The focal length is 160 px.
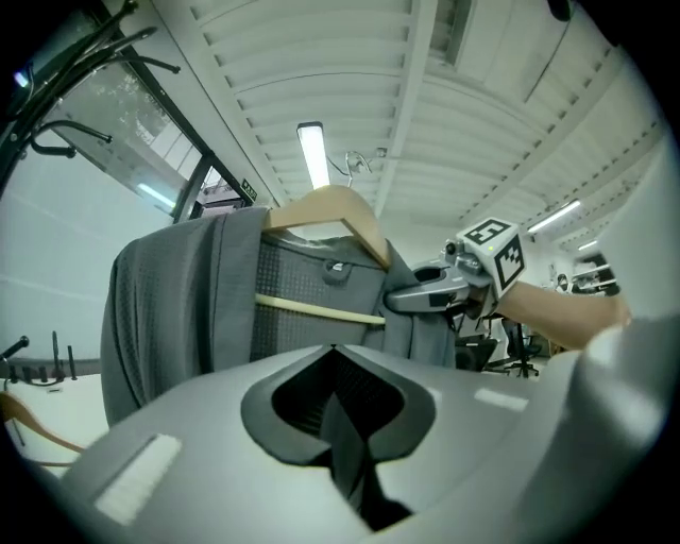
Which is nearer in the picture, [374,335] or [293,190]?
[374,335]

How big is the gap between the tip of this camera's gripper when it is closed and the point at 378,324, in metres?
0.084

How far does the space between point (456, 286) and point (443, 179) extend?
2539 millimetres

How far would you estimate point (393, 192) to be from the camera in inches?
89.71

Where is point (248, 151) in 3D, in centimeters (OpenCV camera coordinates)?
(-96.2, -130.5, 137.3)

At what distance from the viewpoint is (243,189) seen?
157.3cm

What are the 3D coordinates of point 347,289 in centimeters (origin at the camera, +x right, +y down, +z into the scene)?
(1.3, 2.1, 17.7)

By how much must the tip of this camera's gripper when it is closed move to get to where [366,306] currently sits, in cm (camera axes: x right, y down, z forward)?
(2.6, -1.2, 7.2)

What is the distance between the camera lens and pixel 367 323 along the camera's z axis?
17.6cm

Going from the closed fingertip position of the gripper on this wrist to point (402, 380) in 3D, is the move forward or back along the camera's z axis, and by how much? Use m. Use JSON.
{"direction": "back", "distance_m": 0.055}

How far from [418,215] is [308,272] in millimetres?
3216

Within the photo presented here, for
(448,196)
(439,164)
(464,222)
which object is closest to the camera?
(439,164)

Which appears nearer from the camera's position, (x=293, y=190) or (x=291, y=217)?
(x=291, y=217)

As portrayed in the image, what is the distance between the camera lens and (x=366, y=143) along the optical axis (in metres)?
1.496

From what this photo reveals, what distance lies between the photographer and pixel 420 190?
2149 millimetres

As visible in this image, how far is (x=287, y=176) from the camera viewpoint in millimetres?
2038

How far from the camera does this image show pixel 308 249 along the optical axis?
0.551 ft

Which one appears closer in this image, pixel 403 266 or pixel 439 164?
pixel 403 266

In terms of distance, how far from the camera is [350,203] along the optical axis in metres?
0.179

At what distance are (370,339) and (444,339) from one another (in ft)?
0.396

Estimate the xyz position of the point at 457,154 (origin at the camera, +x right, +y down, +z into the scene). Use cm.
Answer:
(144.7, -139.7, 139.2)

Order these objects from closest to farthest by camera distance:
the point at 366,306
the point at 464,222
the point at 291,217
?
the point at 291,217 → the point at 366,306 → the point at 464,222

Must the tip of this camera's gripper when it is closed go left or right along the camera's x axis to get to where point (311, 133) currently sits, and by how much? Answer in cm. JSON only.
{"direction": "left", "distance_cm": 19.7}

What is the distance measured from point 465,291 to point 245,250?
0.241 metres

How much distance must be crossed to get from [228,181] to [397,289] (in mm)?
2272

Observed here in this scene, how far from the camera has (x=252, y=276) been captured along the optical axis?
0.126 metres

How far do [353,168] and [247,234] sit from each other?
1.702m
